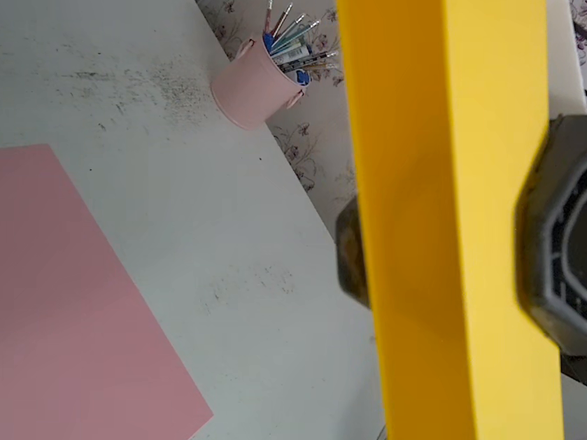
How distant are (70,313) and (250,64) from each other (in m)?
0.398

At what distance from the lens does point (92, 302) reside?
0.482 m

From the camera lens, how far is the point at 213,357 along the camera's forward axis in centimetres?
53.8

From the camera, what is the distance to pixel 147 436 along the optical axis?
454mm

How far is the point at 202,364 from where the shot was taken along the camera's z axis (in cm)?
52.6

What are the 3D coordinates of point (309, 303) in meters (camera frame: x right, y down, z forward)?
(0.028, 0.114, 0.689)

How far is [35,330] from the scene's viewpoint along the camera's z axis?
44.0 cm

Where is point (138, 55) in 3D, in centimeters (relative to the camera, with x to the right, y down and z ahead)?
(-19.0, -19.8, 68.4)

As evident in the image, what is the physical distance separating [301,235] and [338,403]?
244 millimetres

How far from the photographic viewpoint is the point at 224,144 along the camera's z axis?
2.378ft

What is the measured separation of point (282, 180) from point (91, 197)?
31.0cm

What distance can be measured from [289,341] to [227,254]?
13.0 cm

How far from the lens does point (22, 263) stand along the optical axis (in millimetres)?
460

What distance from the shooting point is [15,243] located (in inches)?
18.29

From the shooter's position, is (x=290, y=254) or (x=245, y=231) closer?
(x=245, y=231)

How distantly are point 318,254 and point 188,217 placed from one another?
0.738 feet

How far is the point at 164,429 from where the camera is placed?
1.533 feet

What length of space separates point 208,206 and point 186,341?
177 millimetres

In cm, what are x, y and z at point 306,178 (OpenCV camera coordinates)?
(3.0, -7.0, 88.0)
